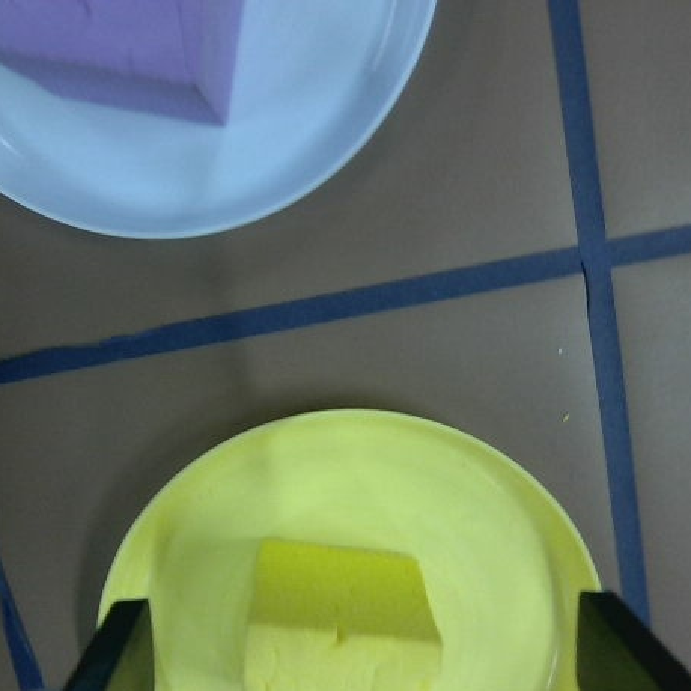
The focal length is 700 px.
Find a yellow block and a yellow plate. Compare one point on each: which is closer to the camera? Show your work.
Yellow block: pixel (342, 617), depth ≈ 23.4 cm
Yellow plate: pixel (199, 511), depth ≈ 27.4 cm
Compare the depths: 23.4 < 27.4
Closer to the camera: yellow block
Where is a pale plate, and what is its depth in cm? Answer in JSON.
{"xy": [274, 167], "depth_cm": 25.1}
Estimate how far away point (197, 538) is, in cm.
27.6
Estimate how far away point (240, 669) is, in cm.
28.4
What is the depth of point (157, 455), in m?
0.277
